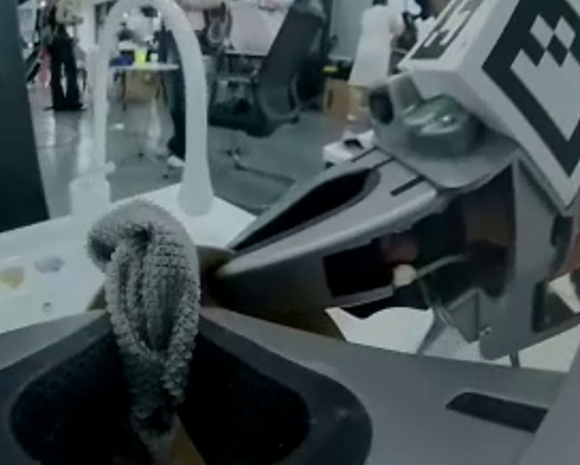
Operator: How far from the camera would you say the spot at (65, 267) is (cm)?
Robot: Estimated at 37.8 cm.
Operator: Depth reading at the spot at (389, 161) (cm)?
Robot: 16.6 cm or so.
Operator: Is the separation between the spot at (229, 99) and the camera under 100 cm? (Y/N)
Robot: N.
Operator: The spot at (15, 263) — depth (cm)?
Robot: It's roughly 33.7 cm from the lens.
